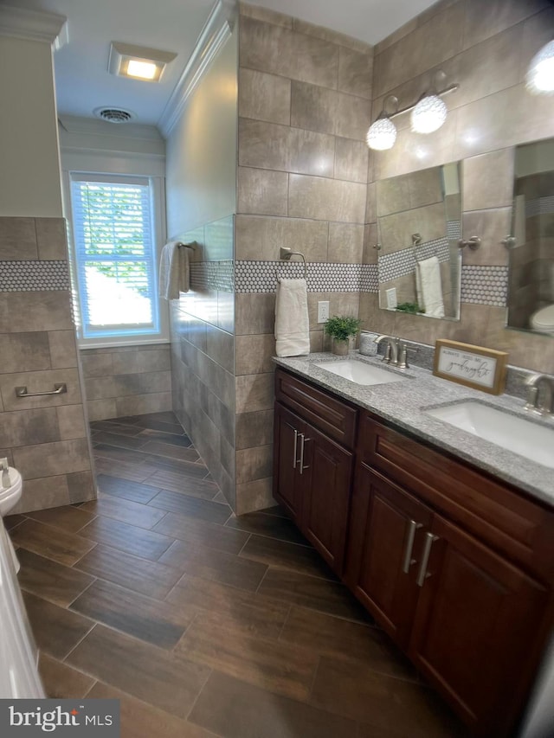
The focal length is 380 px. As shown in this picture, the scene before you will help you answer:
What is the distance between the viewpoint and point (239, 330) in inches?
79.4

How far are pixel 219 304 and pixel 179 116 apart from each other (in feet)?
5.19

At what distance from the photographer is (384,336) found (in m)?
2.07

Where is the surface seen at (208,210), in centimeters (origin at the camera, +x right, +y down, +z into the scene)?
(-41, -95, 230)

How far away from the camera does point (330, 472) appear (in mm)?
1698

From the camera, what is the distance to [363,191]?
218cm

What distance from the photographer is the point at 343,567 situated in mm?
1669

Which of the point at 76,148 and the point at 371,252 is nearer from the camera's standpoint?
the point at 371,252

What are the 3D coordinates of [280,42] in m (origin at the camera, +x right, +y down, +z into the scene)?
(0.02, -1.53, 1.80)

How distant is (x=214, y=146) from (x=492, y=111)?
1.36 m

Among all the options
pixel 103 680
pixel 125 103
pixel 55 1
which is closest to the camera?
pixel 103 680

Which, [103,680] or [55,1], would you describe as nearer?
[103,680]

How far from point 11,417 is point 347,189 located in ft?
7.48

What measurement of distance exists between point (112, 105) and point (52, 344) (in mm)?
1899

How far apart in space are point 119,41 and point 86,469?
7.89 feet

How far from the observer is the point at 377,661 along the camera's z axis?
1.46 meters

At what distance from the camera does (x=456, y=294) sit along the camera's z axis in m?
1.70

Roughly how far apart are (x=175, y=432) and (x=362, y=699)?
96.1 inches

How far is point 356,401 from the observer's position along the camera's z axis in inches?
57.4

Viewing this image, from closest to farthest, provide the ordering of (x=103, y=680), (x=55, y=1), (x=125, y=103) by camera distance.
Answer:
(x=103, y=680), (x=55, y=1), (x=125, y=103)

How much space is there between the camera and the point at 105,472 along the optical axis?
2.72 metres

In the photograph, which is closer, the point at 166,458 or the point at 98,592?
the point at 98,592

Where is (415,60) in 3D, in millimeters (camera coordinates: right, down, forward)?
(653, -1448, 1804)
